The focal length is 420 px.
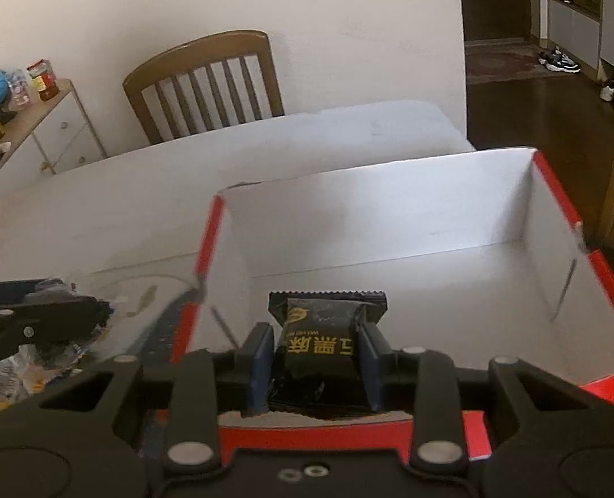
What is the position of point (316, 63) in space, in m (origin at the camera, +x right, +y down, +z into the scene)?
(0.029, -0.573, 1.223)

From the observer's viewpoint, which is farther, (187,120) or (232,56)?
(187,120)

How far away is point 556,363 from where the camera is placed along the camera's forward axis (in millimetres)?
285

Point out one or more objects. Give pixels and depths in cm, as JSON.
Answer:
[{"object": "box", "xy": [402, 299], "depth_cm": 36.6}]

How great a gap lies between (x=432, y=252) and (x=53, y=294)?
326 millimetres

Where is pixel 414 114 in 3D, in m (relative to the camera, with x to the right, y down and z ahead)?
(0.161, -0.200, 0.597)

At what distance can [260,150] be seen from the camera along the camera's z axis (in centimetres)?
61.2

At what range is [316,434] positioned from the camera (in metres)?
0.20

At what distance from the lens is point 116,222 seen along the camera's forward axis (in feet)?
1.85

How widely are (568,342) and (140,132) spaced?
1.41m

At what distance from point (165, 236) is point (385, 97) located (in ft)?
3.37

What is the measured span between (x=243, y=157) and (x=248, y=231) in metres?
0.26

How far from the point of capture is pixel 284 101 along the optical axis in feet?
4.29

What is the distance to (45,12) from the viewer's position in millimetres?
1014

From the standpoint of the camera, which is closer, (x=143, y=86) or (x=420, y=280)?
(x=420, y=280)

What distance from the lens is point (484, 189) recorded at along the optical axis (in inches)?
13.47

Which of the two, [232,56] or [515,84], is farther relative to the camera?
[515,84]

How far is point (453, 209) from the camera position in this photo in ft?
1.18
